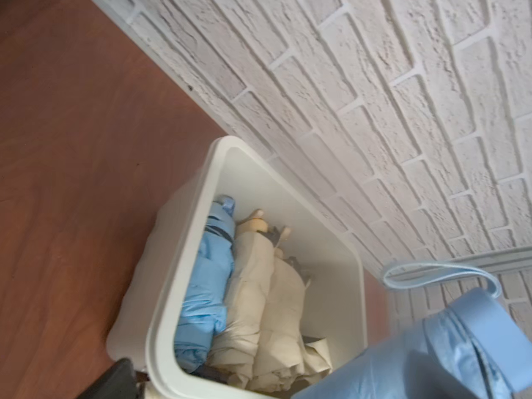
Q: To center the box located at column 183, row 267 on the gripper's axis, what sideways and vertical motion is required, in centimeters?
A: 6.5 centimetres left and 4.0 centimetres down
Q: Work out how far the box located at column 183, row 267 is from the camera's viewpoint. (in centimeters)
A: ~20.0 centimetres
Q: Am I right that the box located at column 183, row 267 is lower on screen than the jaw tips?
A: no
